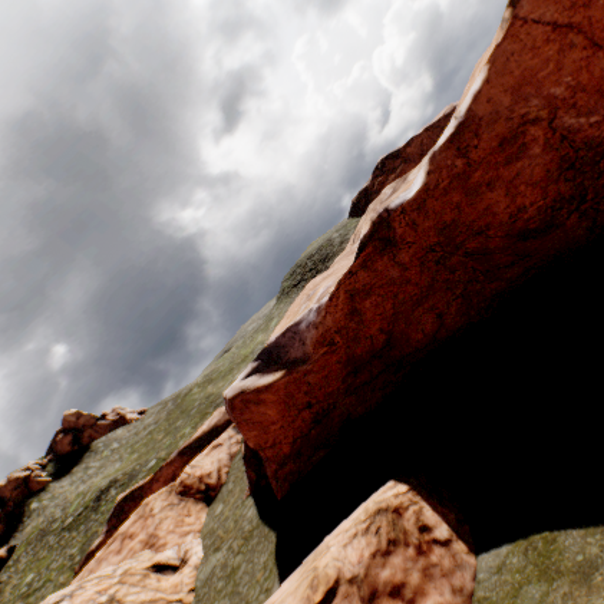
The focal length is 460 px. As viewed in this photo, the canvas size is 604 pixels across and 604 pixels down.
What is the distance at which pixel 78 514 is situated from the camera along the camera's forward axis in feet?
177

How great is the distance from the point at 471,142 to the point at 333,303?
7748 millimetres

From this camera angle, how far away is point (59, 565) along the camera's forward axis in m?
46.1

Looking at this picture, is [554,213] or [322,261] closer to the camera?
[554,213]

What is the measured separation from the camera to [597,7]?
43.4 feet

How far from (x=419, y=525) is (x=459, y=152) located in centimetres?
1118

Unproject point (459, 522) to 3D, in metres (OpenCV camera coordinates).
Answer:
(4.35, 5.90, 12.57)

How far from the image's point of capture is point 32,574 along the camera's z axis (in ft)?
162

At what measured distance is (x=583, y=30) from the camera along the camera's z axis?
524 inches

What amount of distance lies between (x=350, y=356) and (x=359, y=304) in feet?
7.95

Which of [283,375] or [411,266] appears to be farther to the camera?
[283,375]

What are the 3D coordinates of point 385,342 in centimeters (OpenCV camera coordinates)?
(360, 159, 1915)

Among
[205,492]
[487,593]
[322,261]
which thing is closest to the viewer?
[487,593]

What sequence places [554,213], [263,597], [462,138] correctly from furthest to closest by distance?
[263,597], [554,213], [462,138]

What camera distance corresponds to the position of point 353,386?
2088 cm

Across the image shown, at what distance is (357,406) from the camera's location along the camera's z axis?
21531mm

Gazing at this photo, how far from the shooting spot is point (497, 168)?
14.5 m

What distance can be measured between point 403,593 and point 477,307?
1102 centimetres

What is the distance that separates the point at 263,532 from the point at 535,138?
20.1 metres

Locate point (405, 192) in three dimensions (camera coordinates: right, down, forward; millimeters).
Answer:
(3826, -4027, 16085)

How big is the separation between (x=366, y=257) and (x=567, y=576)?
36.5ft

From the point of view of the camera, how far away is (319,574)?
12594mm

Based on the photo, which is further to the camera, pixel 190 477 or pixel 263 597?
pixel 190 477
